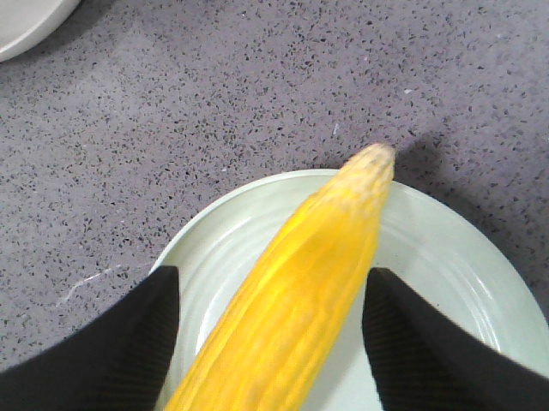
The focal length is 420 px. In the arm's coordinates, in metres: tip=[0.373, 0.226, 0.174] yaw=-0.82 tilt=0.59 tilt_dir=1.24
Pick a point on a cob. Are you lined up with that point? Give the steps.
Cob: pixel (260, 360)
Going straight down, the gripper lands at: (306, 288)
Offset right in the image ≈ -0.016 m
Offset up in the image ≈ -0.026 m
Image right, in the arm's axes = (cos(yaw), sin(yaw)) = (cos(-0.82), sin(-0.82)) = (0.682, -0.731)
Image up, in the arm's axes = (-sin(yaw), cos(yaw)) = (0.731, 0.682)
Move = offset right * image right + offset up * image up = -0.016 * (0.682, -0.731) + (-0.026) * (0.731, 0.682) = (-0.030, -0.006) m
Target = tip + move = (0.373, 0.226) + (-0.030, -0.006) = (0.343, 0.220) m
Distance to move = sqrt((-0.030)^2 + (-0.006)^2) = 0.031 m
Lined up (within 0.02 m)? 0.031 >= 0.02, so no
